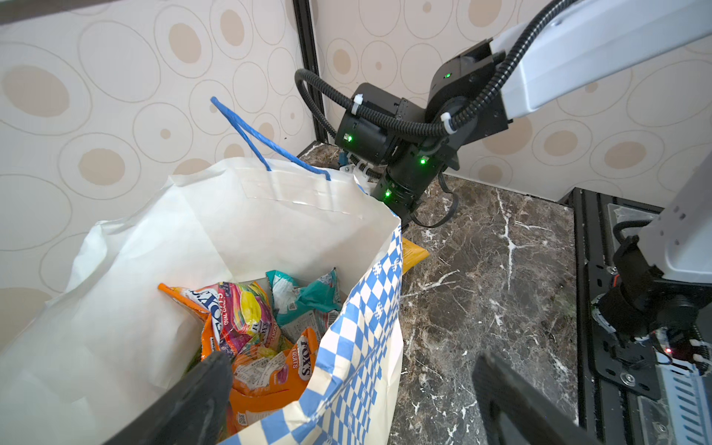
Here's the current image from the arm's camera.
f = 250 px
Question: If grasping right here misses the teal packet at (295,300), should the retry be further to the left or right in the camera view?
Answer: left

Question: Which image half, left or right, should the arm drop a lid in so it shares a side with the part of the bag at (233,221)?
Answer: left

